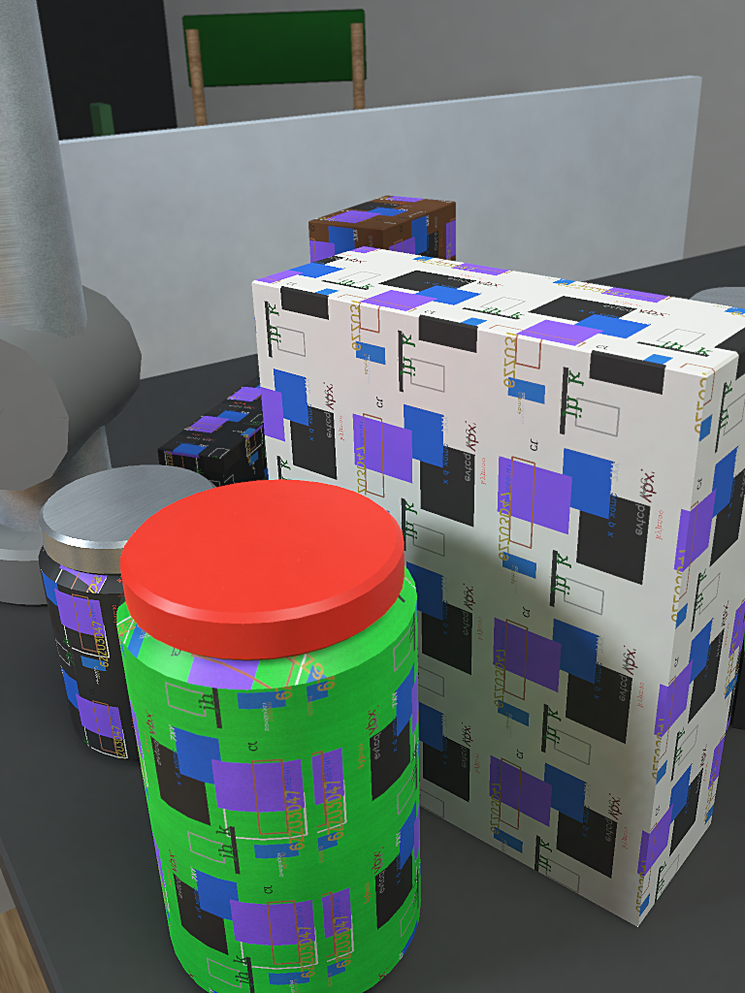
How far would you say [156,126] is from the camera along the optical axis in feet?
13.92

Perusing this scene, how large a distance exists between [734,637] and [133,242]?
72.9 cm

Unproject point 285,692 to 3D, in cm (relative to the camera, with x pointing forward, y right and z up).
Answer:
(26.4, -2.3, -5.1)

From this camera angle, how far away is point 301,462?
0.38 m

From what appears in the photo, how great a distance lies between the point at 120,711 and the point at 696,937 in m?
0.23

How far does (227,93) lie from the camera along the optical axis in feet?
13.39

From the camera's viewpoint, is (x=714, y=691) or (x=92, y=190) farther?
(x=92, y=190)

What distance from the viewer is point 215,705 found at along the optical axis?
26.7 cm

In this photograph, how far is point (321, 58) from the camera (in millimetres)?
2394

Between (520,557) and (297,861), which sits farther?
(520,557)

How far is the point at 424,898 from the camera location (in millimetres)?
366

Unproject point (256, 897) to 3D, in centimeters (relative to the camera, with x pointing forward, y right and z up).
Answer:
(29.7, -3.4, -11.7)

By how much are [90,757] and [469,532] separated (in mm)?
211

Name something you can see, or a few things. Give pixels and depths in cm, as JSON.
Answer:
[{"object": "jar", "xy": [277, 732], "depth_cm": 27.0}]

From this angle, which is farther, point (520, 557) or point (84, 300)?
point (84, 300)

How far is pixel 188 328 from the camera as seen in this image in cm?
98.8

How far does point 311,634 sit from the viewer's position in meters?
0.26

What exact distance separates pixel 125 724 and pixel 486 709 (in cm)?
15.5
